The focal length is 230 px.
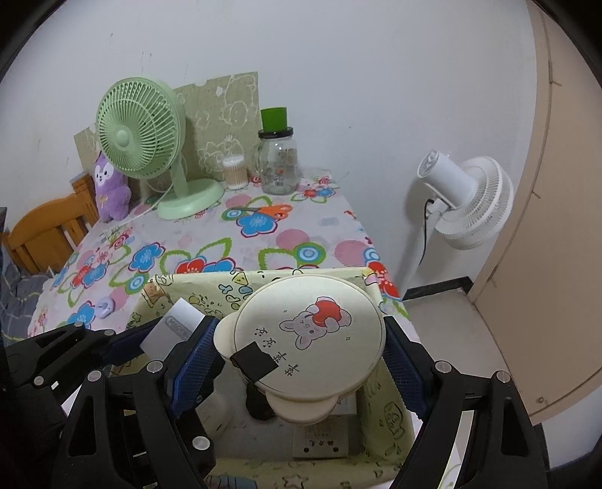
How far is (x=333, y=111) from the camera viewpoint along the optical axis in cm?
49.8

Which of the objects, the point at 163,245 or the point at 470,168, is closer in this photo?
the point at 163,245

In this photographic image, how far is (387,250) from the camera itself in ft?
2.709

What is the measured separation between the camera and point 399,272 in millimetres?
910

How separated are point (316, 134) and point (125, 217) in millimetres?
553

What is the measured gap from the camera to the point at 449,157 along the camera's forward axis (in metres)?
0.590

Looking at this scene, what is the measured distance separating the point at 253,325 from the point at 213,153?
22.15 inches

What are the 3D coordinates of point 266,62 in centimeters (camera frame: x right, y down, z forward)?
(-7.7, -45.6, 39.6)

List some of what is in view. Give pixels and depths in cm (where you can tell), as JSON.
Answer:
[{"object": "cream round bear-print mirror case", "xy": [309, 342]}, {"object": "white floor fan", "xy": [462, 196], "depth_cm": 47.2}]

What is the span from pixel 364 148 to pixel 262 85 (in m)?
0.319

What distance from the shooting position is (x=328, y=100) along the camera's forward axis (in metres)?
0.476

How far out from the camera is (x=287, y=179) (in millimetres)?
461

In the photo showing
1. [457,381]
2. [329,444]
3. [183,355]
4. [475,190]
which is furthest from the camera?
[475,190]

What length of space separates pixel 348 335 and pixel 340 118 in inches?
22.64

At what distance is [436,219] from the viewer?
1.854ft

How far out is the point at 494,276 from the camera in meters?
0.858

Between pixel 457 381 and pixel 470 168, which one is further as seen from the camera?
pixel 470 168

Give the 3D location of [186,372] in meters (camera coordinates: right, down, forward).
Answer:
(-0.042, 0.042, 0.071)
